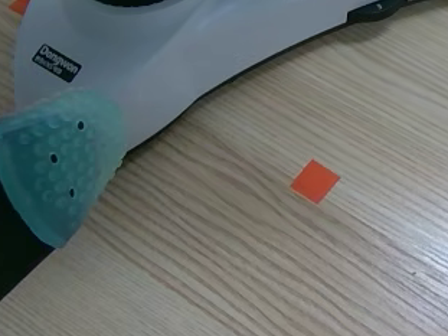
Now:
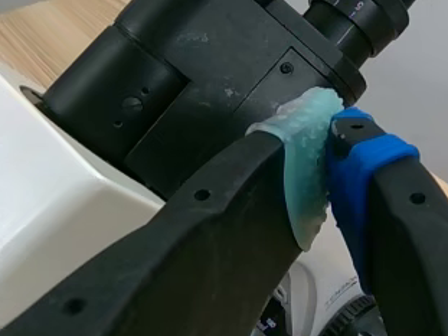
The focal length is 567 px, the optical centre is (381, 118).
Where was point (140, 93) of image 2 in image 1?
out of view
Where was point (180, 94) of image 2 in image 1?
out of view
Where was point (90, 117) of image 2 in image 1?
out of view
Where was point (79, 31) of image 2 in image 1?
out of view
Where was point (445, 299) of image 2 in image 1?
on the gripper
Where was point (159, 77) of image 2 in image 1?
out of view
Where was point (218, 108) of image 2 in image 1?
out of view
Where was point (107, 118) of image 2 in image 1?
out of view
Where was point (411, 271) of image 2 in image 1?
on the gripper
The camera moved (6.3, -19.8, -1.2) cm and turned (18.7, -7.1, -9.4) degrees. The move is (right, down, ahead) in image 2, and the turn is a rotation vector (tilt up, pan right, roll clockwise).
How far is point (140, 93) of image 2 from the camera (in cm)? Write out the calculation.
In image 1: out of view, so can't triangulate
Depth by eye ≈ 17.2 cm
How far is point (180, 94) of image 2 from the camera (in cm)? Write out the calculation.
In image 1: out of view, so can't triangulate
Depth by eye ≈ 17.5 cm
